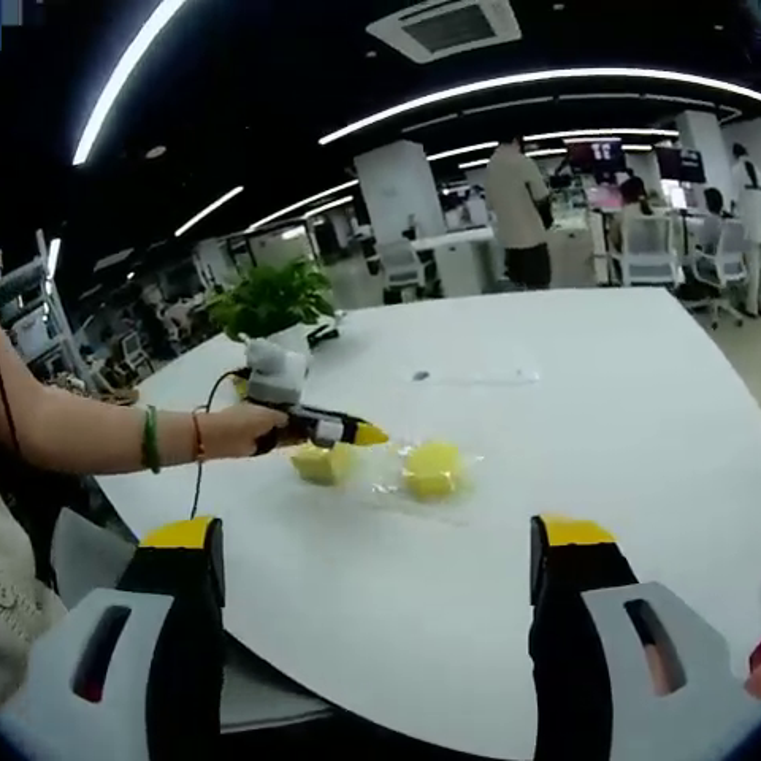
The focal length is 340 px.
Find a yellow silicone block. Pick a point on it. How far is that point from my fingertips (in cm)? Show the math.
Where the fingertips would meet: pixel (403, 511), depth ≈ 12.8 cm
Yellow silicone block: pixel (433, 471), depth ≈ 40.6 cm
Forward = object depth - fingertip depth = 40.6 - 12.8 = 27.8 cm
Right of the fingertips ≈ 6.2 cm
Down from the fingertips ≈ 6.7 cm
Straight-line distance = √(forward² + right² + down²) = √(27.8² + 6.2² + 6.7²) = 29.3 cm
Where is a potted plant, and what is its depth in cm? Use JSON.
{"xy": [271, 305], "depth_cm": 88.1}
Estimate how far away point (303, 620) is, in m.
0.287
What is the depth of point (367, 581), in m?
0.323
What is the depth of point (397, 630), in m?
0.258
